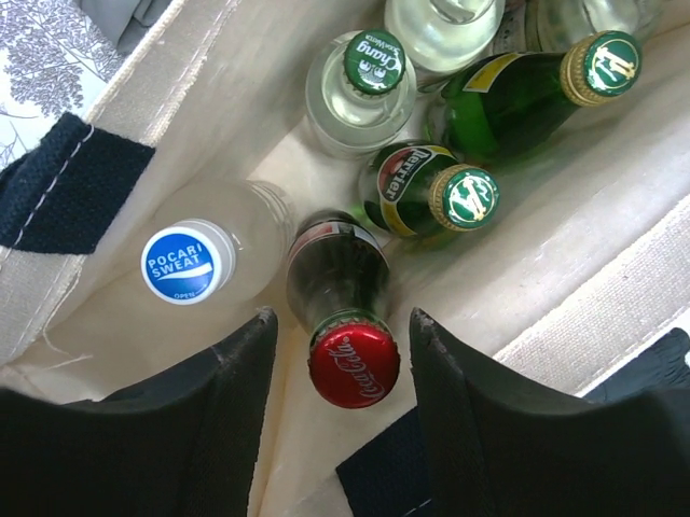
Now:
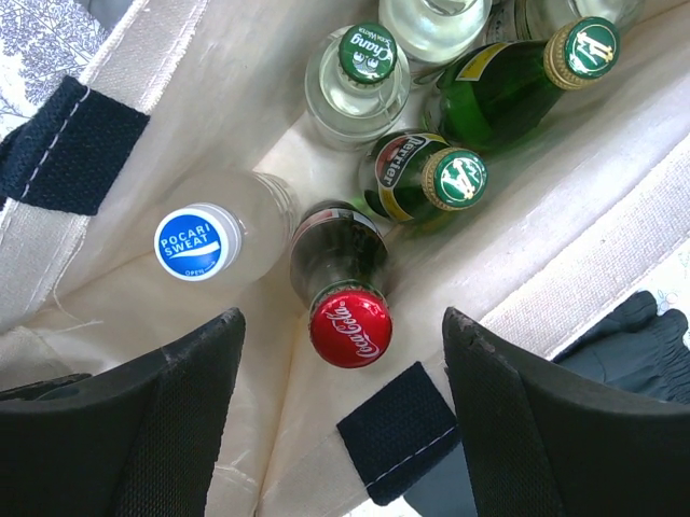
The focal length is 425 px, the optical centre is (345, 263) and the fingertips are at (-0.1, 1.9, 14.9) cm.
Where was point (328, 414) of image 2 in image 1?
[326, 453]
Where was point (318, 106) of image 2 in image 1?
[319, 114]
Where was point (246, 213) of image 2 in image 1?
[241, 229]
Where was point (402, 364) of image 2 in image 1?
[406, 404]
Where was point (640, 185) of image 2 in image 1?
[666, 219]
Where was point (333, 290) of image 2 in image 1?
[335, 322]
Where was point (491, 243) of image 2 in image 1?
[502, 274]
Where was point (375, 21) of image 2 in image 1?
[381, 26]
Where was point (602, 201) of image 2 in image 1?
[623, 234]
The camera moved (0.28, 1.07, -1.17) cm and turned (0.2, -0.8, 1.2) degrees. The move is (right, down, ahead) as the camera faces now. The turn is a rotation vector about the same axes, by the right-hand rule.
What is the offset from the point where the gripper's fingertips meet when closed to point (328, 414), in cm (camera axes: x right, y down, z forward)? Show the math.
Same point in image 1: (326, 453)
Lens distortion: small
Corrected for the turn = (326, 453) rotated by (-0.2, 0.8, -1.2) degrees = (336, 455)
Disparity in y = 455 - 414 = 41 px
Pixels from centre = 455 - 263 = 192 px
Depth = (focal length · move down - pixels from centre · move ahead) / disparity = (425 · 1.07 - 192 · (-1.17)) / 41 = (454.75 - (-224.64)) / 41 = 679.39 / 41 = 16.6 cm
Right of the camera = (x - centre x) · depth / focal length = (328 - 345) · 16.6 / 425 = -0.7 cm
Down from the camera = (y - centre y) · depth / focal length = (414 - 263) · 16.6 / 425 = 5.9 cm
Offset = (right, down, depth) - fingertips = (-0.7, 5.9, 16.6) - (-0.1, 1.9, 14.9) = (-0.6, 4.0, 1.7) cm
Would closing now pinch that exact spot? no
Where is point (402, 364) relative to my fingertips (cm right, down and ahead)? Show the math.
Same point in image 1: (406, 404)
Lens distortion: small
Corrected for the turn = (406, 404) rotated by (-0.2, 0.8, -1.2) degrees = (415, 405)
Disparity in y = 405 - 364 = 41 px
Pixels from centre = 405 - 263 = 142 px
Depth = (focal length · move down - pixels from centre · move ahead) / disparity = (425 · 1.07 - 142 · (-1.17)) / 41 = (454.75 - (-166.14)) / 41 = 620.89 / 41 = 15.1 cm
Right of the camera = (x - centre x) · depth / focal length = (402 - 345) · 15.1 / 425 = 2.0 cm
Down from the camera = (y - centre y) · depth / focal length = (364 - 263) · 15.1 / 425 = 3.6 cm
Offset = (right, down, depth) - fingertips = (2.0, 3.6, 15.1) - (-0.1, 1.9, 14.9) = (2.1, 1.7, 0.2) cm
Would closing now pinch that exact spot? maybe
